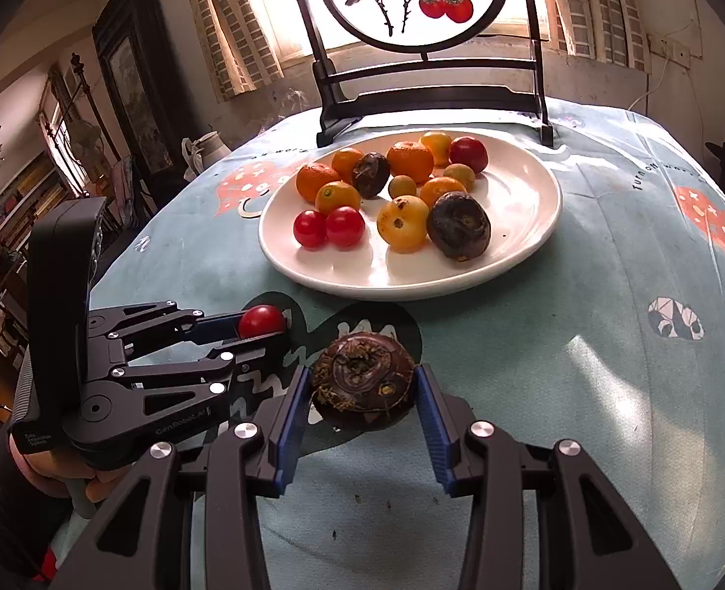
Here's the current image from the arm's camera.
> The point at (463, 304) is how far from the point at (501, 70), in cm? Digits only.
100.3
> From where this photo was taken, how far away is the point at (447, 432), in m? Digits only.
0.076
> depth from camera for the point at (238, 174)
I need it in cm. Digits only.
40.9
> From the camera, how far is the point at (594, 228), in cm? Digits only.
18.4
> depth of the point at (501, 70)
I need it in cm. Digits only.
71.1
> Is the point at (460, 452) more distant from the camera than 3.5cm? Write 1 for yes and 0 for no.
1
